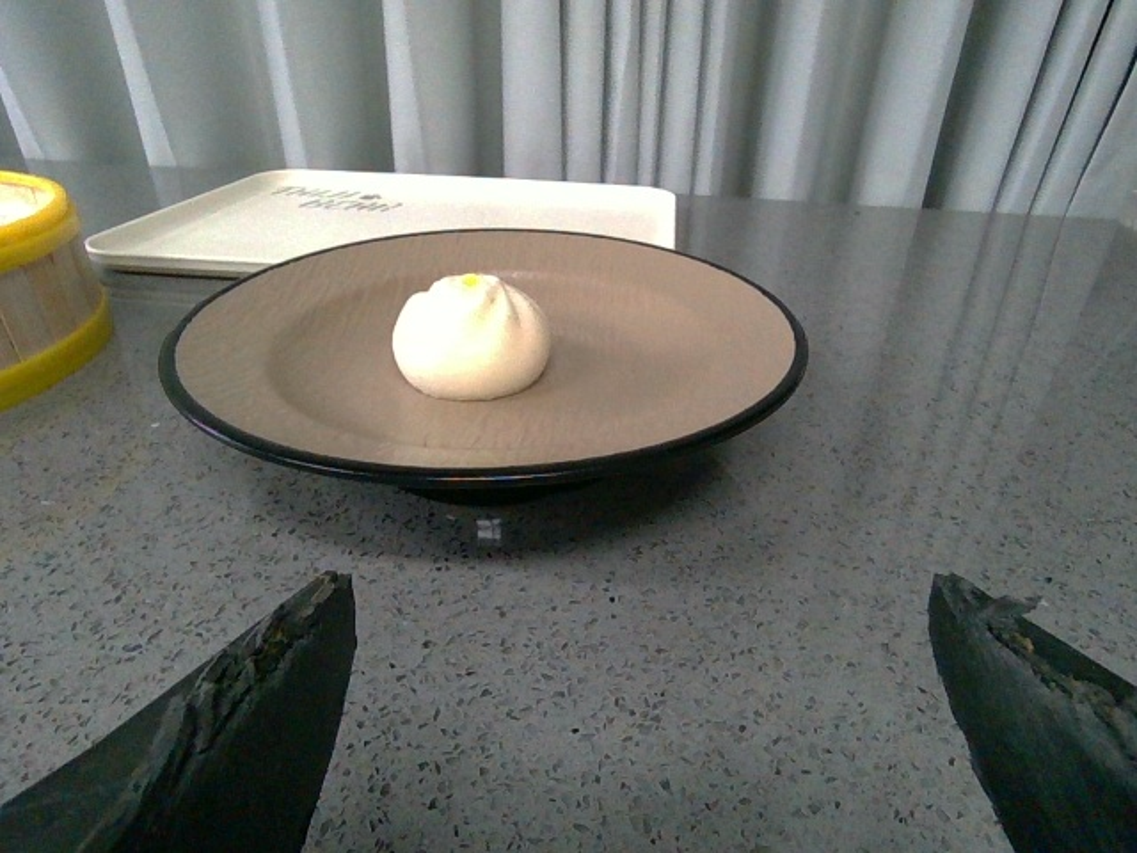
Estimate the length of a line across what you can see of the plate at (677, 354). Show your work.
True size ~ 20.4 cm
Edges: (160, 358), (805, 358)
Apparent size = 805 - 160 = 645 px
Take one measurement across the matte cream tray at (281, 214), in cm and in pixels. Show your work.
True size ~ 43.2 cm
Edges: (99, 233), (674, 196)
Apparent size = sqrt((674 - 99)**2 + (233 - 196)**2) = 576 px
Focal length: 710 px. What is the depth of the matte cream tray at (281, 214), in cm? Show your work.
Distance = focal length * true size / apparent size = 710 * 43.2 / 576 = 53.3 cm
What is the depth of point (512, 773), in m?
0.157
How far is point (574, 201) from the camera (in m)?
0.623
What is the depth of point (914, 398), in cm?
32.3
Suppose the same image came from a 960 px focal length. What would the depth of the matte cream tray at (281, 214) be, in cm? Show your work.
Distance = focal length * true size / apparent size = 960 * 43.2 / 576 = 72.0 cm
